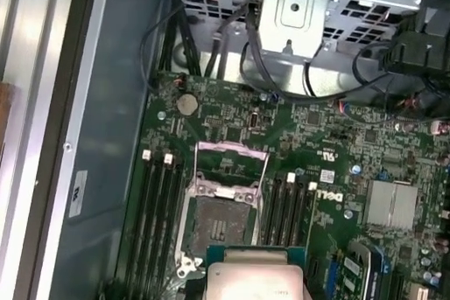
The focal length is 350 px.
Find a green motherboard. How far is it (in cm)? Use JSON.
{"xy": [239, 166], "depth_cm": 33.6}
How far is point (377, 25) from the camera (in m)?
0.303
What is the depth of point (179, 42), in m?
0.358
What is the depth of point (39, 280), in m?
0.184
